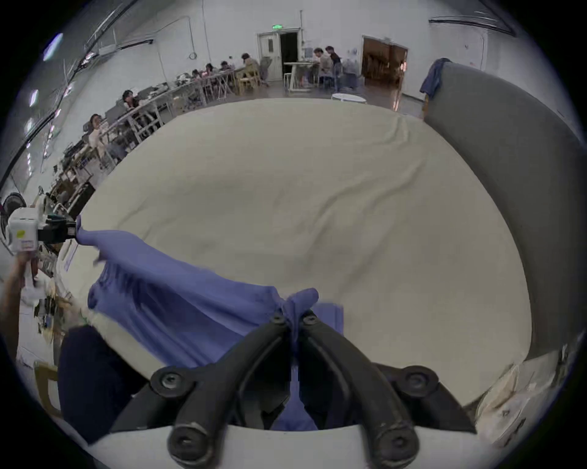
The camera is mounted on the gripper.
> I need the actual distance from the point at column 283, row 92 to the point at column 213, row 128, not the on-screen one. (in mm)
Straight line: 3878 mm.
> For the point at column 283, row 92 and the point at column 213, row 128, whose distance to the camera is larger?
The point at column 283, row 92 is further.
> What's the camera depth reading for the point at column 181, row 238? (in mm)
The point at column 181, row 238 sits about 322 mm away.
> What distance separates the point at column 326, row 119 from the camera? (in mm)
Roughly 655 mm.
